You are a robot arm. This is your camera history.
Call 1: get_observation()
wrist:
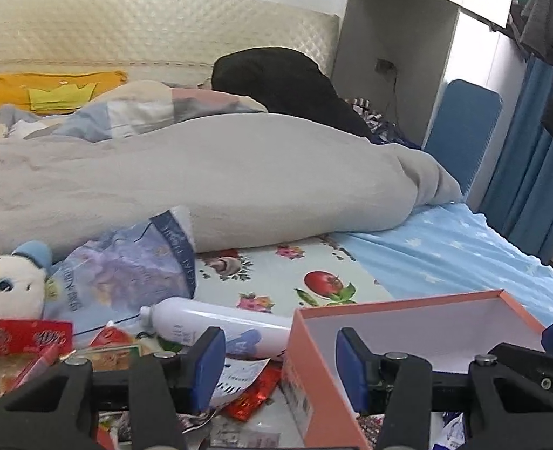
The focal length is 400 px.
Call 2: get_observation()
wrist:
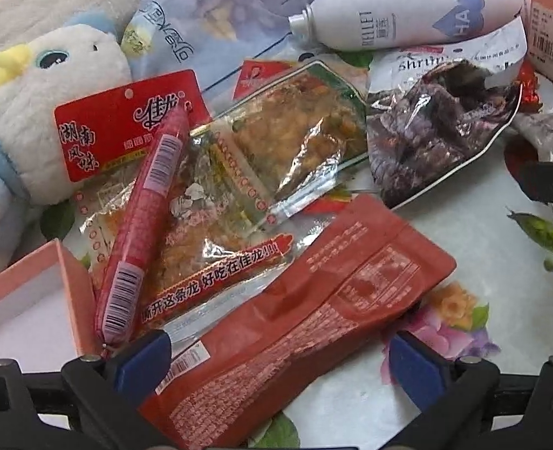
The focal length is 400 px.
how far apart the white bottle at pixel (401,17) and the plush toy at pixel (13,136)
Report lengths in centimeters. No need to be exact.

28 cm.

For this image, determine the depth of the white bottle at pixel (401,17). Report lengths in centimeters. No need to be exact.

27 cm.

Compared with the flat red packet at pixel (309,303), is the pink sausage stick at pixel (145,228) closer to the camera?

No.

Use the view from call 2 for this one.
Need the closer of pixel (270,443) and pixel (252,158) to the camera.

Pixel (270,443).

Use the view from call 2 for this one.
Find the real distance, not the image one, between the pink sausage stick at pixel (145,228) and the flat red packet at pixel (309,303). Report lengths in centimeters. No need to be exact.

9 cm.

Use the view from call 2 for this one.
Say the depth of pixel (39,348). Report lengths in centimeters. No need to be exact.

19 cm.

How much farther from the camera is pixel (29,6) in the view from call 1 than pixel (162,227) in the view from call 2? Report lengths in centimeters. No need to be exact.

119 cm.

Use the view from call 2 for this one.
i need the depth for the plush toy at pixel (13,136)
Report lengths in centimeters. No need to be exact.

20 cm.

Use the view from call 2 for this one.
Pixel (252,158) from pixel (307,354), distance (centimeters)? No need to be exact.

12 cm.

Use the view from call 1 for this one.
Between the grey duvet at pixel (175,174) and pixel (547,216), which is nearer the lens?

The grey duvet at pixel (175,174).

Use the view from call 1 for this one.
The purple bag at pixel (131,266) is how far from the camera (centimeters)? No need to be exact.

49 cm.

